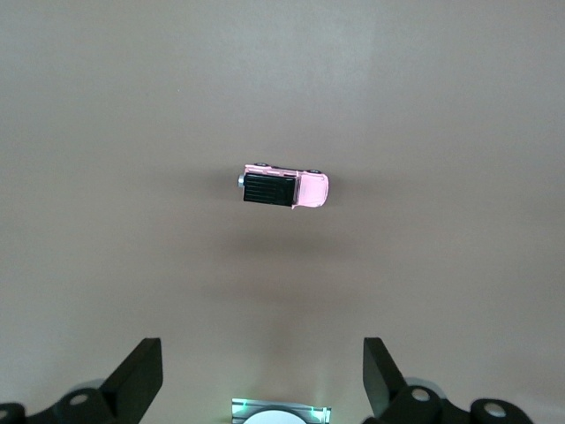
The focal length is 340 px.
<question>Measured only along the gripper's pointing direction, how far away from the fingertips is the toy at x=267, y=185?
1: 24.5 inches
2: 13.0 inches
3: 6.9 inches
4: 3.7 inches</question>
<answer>2</answer>
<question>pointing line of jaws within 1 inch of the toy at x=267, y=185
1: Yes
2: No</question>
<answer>2</answer>
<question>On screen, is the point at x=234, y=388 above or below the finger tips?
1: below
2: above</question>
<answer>1</answer>
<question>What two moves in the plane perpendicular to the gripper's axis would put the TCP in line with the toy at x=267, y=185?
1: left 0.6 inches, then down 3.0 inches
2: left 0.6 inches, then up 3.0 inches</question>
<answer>2</answer>
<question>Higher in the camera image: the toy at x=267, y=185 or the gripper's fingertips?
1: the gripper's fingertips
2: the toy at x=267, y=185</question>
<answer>2</answer>
